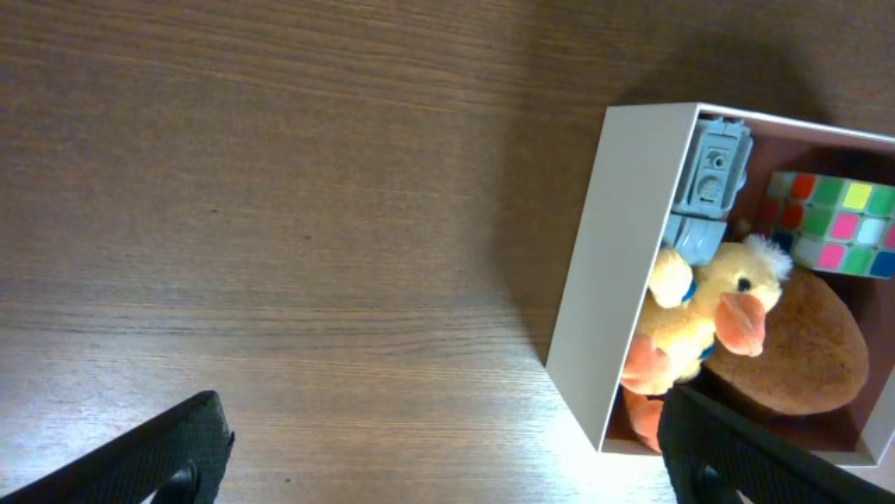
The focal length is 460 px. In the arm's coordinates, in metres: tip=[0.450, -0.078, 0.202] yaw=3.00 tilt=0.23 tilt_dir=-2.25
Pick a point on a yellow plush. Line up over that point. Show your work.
Yellow plush: at (709, 301)
Going straight down, the gripper lands at: (409, 223)
Error right in the image ≈ 0.166 m
Error up in the image ≈ -0.034 m
Image right, in the arm's axes = (cos(yaw), sin(yaw)) = (cos(3.00), sin(3.00)) = (-0.990, 0.141)
Image up, in the arm's axes = (-sin(yaw), cos(yaw)) = (-0.141, -0.990)
Move = error right × image right + error up × image up = 0.166 × (-0.990, 0.141) + (-0.034) × (-0.141, -0.990) = (-0.160, 0.057) m
New position = tip + move = (0.450, -0.078) + (-0.160, 0.057) = (0.290, -0.021) m
Distance to move = √((-0.160)² + 0.057²) = 0.170 m
Lined up already (within 0.02 m)? 0.170 ≥ 0.02, so no
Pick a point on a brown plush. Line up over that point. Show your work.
Brown plush: at (803, 378)
Going straight down, the gripper lands at: (409, 223)
Error right in the image ≈ 0.223 m
Error up in the image ≈ -0.078 m
Image right, in the arm's axes = (cos(yaw), sin(yaw)) = (cos(3.00), sin(3.00)) = (-0.990, 0.141)
Image up, in the arm's axes = (-sin(yaw), cos(yaw)) = (-0.141, -0.990)
Move = error right × image right + error up × image up = 0.223 × (-0.990, 0.141) + (-0.078) × (-0.141, -0.990) = (-0.210, 0.109) m
New position = tip + move = (0.450, -0.078) + (-0.210, 0.109) = (0.240, 0.031) m
Distance to move = √((-0.210)² + 0.109²) = 0.237 m
Lined up already (within 0.02 m)? 0.237 ≥ 0.02, so no
